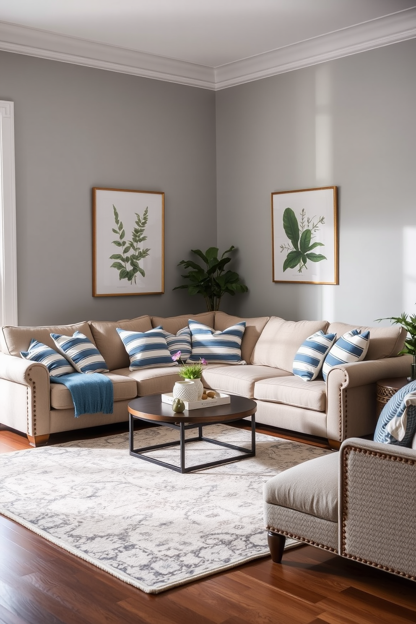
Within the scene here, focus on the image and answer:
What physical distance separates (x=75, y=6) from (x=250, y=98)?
2.27 meters

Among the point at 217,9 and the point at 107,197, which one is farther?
the point at 107,197

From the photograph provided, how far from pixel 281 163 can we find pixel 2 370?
132 inches

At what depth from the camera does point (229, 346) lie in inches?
246

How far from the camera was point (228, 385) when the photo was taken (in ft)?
18.7

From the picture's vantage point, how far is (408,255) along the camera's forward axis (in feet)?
18.3

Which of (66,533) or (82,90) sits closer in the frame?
(66,533)

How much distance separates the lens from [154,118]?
687 centimetres

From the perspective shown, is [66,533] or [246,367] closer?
[66,533]

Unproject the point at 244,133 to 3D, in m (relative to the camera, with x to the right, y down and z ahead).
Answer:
(0.38, -1.87, 7.07)

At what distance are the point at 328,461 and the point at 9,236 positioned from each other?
3855mm

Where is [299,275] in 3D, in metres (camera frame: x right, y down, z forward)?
(0.89, -0.36, 6.55)

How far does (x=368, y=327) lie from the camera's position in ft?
18.2

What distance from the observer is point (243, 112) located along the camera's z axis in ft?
23.1

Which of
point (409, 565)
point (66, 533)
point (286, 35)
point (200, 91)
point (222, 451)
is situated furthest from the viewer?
point (200, 91)

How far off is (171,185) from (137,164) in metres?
0.46

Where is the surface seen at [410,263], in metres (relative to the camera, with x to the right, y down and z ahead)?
(1.67, -0.40, 5.57)

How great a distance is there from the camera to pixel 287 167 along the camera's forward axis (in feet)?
21.8

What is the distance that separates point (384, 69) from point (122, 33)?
2285 millimetres

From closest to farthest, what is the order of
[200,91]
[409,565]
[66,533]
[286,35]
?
[409,565]
[66,533]
[286,35]
[200,91]

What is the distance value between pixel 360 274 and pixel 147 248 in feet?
7.13

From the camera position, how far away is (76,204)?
6355mm

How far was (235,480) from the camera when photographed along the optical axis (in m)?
4.26
